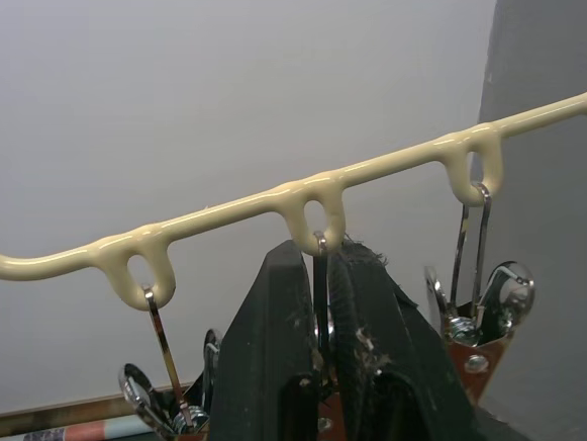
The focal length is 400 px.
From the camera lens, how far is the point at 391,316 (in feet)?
0.224

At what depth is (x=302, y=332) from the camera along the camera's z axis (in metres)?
0.066

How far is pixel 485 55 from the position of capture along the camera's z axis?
0.792m

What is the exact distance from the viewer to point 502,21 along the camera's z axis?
0.746 m

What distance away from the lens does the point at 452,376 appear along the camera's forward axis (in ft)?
0.203

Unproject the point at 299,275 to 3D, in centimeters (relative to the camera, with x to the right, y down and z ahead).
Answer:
(0.1, 1.1, 7.9)

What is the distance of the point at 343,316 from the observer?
0.073 metres

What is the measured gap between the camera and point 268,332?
0.066 meters

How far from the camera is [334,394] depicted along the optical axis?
73 mm

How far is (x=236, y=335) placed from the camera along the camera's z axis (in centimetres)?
6.7
